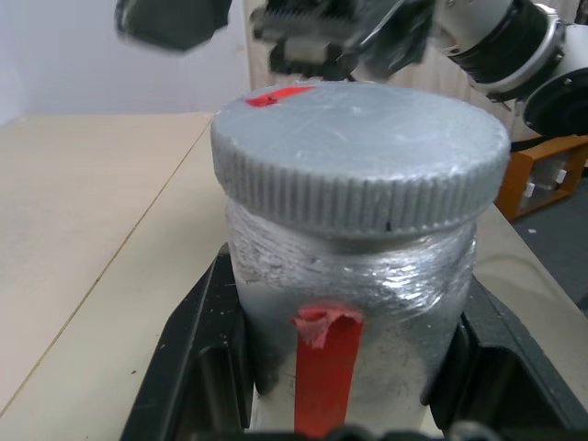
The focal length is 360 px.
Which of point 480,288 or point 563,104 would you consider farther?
point 563,104

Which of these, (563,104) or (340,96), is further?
(563,104)

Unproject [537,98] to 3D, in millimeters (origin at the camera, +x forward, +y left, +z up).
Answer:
(261, -176, 89)

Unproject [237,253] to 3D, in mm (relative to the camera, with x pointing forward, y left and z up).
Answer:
(61, 9, -5)

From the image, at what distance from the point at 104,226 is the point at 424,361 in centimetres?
39.2

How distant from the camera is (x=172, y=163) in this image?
506 mm

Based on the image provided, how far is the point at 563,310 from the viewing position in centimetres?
27.0

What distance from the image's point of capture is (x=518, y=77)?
0.250m

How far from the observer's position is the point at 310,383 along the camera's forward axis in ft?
0.205

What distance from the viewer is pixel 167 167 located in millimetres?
495

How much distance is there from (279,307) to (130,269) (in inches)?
11.97

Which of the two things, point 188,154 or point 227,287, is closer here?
point 227,287

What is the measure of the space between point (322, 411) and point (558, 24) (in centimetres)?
29.3

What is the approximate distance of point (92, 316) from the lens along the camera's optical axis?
0.919 ft

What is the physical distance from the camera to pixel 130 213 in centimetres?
40.2

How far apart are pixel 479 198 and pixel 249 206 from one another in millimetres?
34

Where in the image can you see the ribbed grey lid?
[360, 159]

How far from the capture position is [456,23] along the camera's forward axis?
224 millimetres
